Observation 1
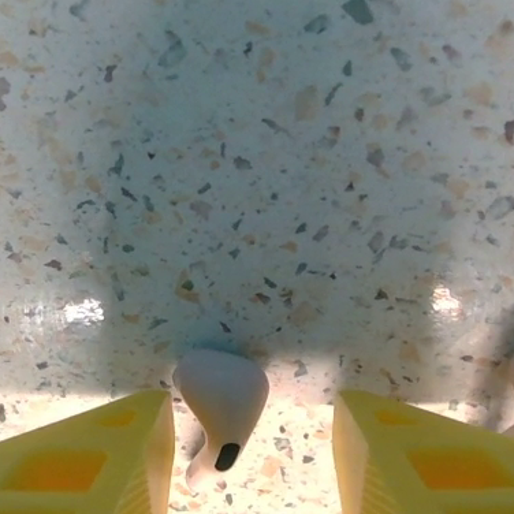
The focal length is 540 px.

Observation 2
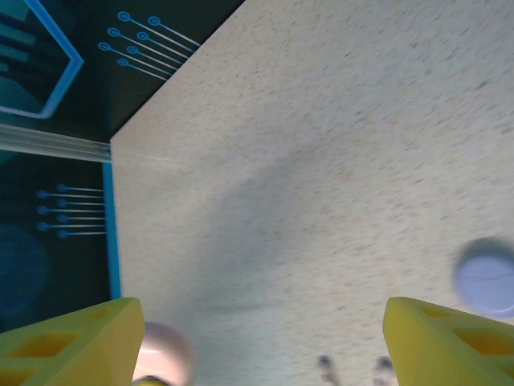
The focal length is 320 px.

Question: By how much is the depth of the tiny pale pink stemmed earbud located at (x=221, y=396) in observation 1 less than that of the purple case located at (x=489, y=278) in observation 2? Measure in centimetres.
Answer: 14.0 centimeters

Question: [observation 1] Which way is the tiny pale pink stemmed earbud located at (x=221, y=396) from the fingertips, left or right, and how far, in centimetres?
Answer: left: 0.6 centimeters

